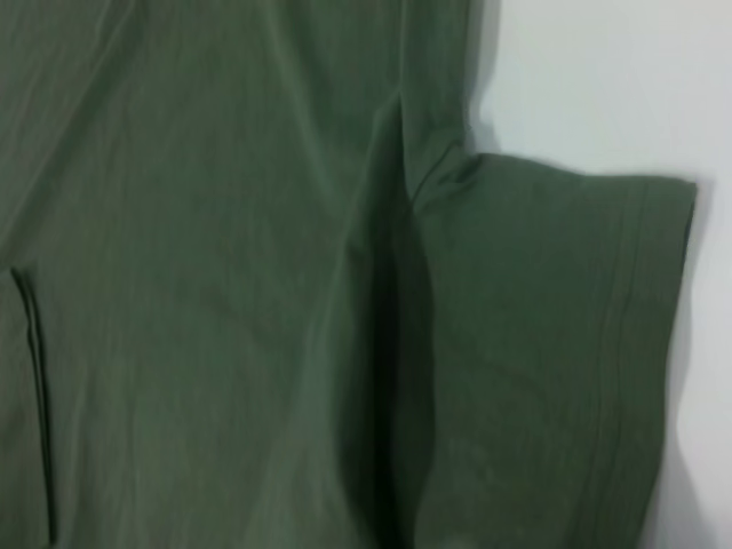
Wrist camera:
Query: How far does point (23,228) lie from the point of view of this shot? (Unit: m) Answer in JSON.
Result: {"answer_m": 0.472}
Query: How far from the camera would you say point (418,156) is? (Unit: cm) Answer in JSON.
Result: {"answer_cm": 27.3}
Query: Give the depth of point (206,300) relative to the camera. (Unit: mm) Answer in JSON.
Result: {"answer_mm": 337}
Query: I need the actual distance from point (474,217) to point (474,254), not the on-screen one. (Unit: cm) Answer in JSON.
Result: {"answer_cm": 1.4}
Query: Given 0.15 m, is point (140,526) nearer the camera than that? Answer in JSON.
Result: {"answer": false}
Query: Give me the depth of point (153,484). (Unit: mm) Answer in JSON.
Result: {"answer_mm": 327}
